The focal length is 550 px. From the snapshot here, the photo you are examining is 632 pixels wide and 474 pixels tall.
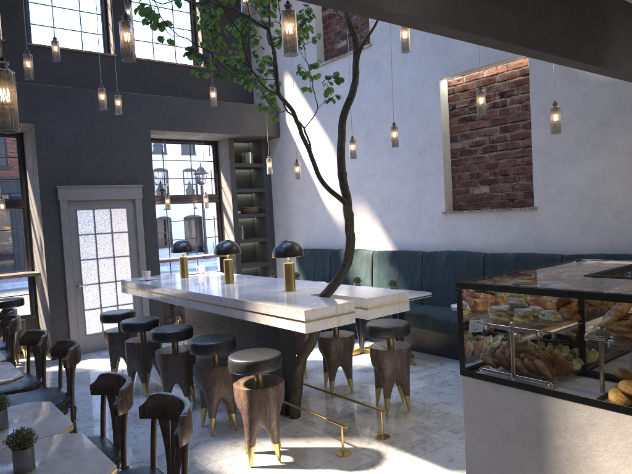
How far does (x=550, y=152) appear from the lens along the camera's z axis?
217 inches

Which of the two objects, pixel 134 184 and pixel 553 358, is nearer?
pixel 553 358

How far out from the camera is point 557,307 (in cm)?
223

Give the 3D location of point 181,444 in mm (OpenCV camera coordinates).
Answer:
(-557, 835, 2262)

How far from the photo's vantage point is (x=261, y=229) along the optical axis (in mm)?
9583

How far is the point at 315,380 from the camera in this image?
551 centimetres

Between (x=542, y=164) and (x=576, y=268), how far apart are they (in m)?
2.99

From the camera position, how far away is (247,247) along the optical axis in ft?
31.7

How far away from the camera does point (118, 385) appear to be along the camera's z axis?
2.98 metres

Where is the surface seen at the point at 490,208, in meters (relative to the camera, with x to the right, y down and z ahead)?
(2.01, -0.39, 6.28)

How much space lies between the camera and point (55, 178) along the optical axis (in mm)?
7024

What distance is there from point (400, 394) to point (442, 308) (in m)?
1.83

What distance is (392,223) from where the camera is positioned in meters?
7.30

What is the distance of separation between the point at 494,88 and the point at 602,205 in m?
1.82

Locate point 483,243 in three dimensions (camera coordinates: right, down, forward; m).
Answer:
(1.90, 0.01, 6.22)

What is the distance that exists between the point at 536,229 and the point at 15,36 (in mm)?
7090

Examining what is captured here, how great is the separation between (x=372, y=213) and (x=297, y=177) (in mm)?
1170

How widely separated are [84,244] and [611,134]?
6.28 m

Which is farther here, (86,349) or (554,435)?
(86,349)

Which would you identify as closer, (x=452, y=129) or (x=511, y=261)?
(x=511, y=261)

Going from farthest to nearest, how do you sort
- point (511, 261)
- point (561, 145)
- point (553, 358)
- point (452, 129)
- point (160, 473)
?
point (452, 129)
point (511, 261)
point (561, 145)
point (160, 473)
point (553, 358)

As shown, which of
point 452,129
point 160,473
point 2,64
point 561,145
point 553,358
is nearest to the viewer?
point 2,64

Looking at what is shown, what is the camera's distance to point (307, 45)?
845cm
